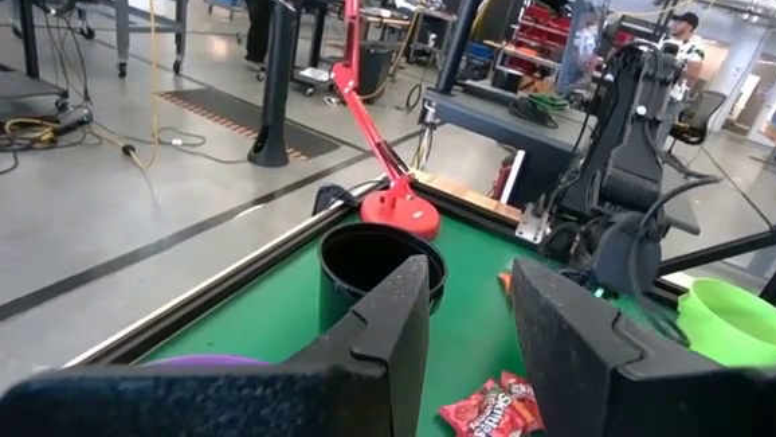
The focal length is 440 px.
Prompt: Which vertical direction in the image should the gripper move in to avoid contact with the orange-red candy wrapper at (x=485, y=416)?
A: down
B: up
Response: B

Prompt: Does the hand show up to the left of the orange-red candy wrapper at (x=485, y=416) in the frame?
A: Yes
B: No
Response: A

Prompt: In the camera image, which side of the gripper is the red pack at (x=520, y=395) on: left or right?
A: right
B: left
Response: A

